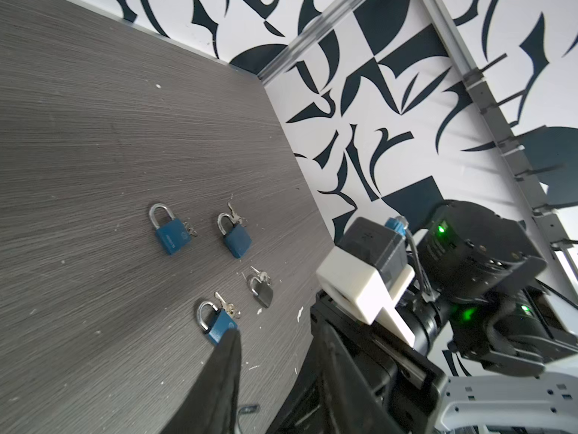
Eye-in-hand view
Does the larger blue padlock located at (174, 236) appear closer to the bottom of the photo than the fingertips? No
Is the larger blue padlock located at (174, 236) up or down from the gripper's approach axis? Down
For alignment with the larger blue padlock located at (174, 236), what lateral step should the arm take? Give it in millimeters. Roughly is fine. Left by 129 millimeters
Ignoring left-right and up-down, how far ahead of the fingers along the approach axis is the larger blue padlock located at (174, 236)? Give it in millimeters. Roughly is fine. 210 millimeters
